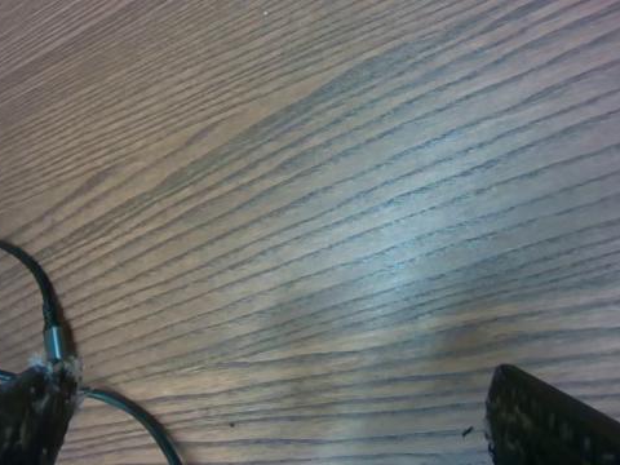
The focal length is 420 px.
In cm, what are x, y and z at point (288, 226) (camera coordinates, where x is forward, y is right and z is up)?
(19.9, -1.0, 0.3)

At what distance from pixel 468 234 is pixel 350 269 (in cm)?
5.1

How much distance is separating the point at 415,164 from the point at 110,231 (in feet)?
0.55

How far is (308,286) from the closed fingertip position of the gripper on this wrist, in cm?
9.8

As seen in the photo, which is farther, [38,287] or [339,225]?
[38,287]

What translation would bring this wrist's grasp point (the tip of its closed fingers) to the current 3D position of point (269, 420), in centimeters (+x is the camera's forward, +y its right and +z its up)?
(9.5, -1.3, -5.1)

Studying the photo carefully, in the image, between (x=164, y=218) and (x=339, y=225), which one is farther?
(x=164, y=218)

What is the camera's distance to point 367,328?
0.599 feet

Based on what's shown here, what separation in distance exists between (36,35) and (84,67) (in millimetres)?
55

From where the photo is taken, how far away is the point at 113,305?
0.22m

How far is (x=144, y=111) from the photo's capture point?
0.23m

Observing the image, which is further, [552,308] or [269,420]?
[269,420]

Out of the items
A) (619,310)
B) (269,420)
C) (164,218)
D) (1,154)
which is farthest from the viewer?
(1,154)

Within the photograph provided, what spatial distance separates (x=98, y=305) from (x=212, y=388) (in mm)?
82

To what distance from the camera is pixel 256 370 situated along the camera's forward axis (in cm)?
19.5

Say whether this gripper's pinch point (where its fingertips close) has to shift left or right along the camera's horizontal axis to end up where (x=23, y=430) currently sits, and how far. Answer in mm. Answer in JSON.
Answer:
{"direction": "left", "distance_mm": 46}

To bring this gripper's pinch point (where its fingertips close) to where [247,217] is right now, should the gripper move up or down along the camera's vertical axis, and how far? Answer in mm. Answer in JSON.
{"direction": "up", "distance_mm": 42}

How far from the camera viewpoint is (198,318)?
0.21 m

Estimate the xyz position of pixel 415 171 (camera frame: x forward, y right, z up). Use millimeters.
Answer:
(185, 45, 27)

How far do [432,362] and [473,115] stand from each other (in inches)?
4.11

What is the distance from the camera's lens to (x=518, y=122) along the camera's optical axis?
0.17 metres

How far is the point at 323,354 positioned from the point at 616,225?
125mm

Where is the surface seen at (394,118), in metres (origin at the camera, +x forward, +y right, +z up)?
(0.190, 0.038, 0.051)

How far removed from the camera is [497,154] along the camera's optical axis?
17.6 cm

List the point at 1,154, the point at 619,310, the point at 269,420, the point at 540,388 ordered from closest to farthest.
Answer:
the point at 540,388 < the point at 619,310 < the point at 269,420 < the point at 1,154

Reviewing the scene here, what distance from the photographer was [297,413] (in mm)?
187

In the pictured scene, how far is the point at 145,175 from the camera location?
0.23m
